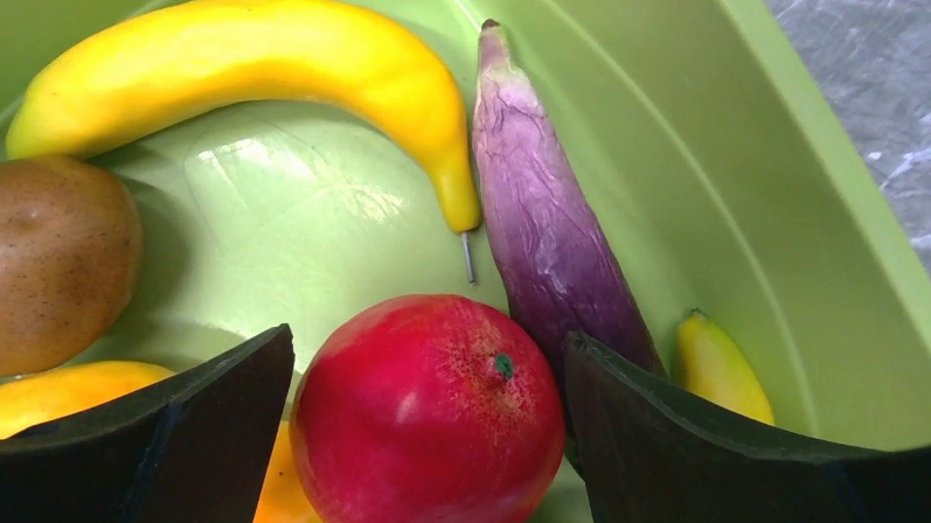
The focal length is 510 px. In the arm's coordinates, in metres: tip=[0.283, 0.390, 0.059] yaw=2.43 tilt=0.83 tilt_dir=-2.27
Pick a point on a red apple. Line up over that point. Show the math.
Red apple: pixel (430, 436)
Spot straight below the gripper: (425, 340)
Error right in the image ≈ 0.003 m
Error up in the image ≈ -0.017 m
Image right, in the arm's axes = (cos(yaw), sin(yaw)) = (cos(2.43), sin(2.43)) = (-0.757, 0.653)
Image up, in the arm's axes = (-sin(yaw), cos(yaw)) = (-0.653, -0.757)
Move = error right · image right + error up · image up = 0.003 · (-0.757, 0.653) + (-0.017) · (-0.653, -0.757) = (0.009, 0.015) m
Goal = tip + move = (0.283, 0.390) + (0.009, 0.015) = (0.292, 0.405) m
Length of the move = √(0.009² + 0.015²) = 0.017 m
Lined up to begin with (within 0.02 m)? 0.017 < 0.02, so yes
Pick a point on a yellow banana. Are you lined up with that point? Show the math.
Yellow banana: pixel (718, 378)
Spot straight below the gripper: (425, 340)
Error right in the image ≈ 0.098 m
Error up in the image ≈ -0.017 m
Image right, in the arm's axes = (cos(yaw), sin(yaw)) = (cos(2.43), sin(2.43)) = (-0.757, 0.653)
Image up, in the arm's axes = (-sin(yaw), cos(yaw)) = (-0.653, -0.757)
Move = error right · image right + error up · image up = 0.098 · (-0.757, 0.653) + (-0.017) · (-0.653, -0.757) = (-0.063, 0.077) m
Goal = tip + move = (0.283, 0.390) + (-0.063, 0.077) = (0.220, 0.467) m
Length of the move = √((-0.063)² + 0.077²) = 0.099 m
Lined up (within 0.02 m)? 0.099 ≥ 0.02, so no
